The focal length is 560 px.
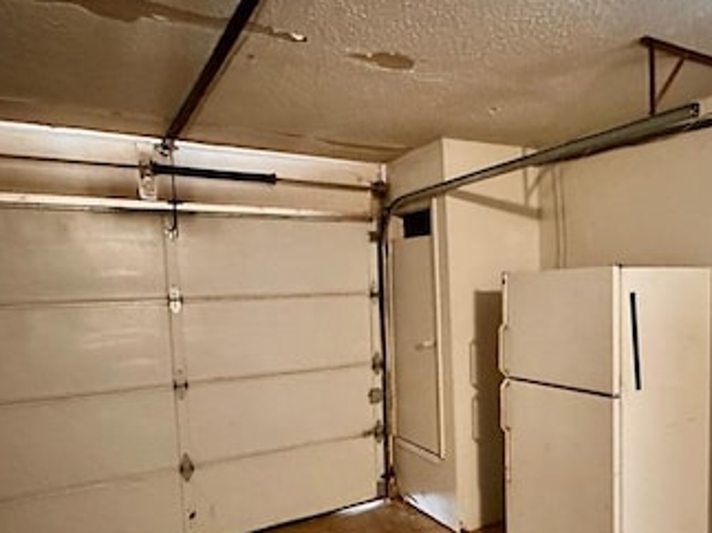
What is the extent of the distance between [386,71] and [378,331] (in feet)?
6.91

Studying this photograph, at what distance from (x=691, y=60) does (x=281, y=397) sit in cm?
305

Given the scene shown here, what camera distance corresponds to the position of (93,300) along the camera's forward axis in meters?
3.52

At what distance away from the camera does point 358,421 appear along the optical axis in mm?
4080

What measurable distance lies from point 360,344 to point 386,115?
169 centimetres

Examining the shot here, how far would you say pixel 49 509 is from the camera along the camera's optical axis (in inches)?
131

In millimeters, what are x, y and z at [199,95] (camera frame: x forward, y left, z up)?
(2798, 654, 733)

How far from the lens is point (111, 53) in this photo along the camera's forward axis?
98.5 inches

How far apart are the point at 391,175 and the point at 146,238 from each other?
1665mm

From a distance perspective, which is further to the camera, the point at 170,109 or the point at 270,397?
the point at 270,397

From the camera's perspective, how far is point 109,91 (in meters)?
2.93

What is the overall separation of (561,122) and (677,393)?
1676mm

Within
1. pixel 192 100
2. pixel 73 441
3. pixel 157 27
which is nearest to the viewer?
pixel 157 27

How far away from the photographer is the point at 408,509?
3.89 meters

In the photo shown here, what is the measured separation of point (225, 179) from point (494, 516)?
2.79m

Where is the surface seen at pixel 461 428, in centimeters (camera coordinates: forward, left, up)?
(344, -69, -105)

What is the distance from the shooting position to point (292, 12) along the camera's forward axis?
2068mm

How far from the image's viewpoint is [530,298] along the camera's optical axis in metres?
2.80

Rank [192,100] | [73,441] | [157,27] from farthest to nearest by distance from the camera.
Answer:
[73,441], [192,100], [157,27]

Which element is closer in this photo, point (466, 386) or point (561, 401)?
point (561, 401)

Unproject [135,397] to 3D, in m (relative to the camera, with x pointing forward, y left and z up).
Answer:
(3.57, 1.27, -0.82)

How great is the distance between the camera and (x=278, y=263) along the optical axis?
393 cm
